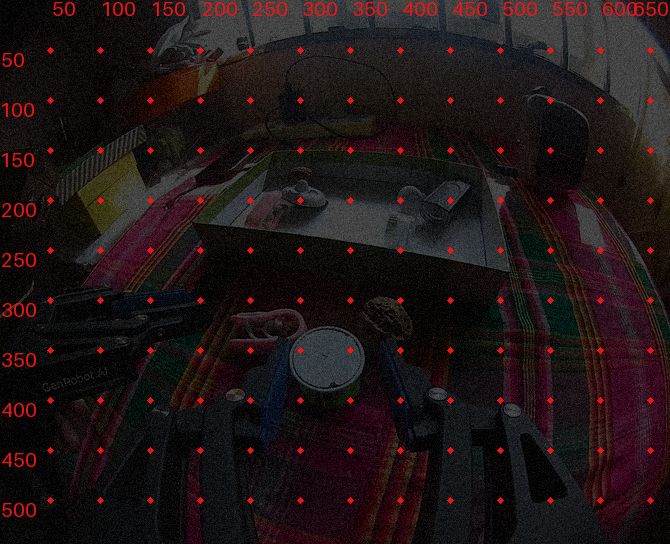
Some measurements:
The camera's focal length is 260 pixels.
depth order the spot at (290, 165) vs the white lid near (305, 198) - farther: the spot at (290, 165)
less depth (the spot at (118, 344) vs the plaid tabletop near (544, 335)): the spot at (118, 344)
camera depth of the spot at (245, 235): 18.3cm
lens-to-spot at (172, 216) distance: 29.0cm
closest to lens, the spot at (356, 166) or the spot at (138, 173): the spot at (356, 166)
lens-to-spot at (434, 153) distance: 33.0cm
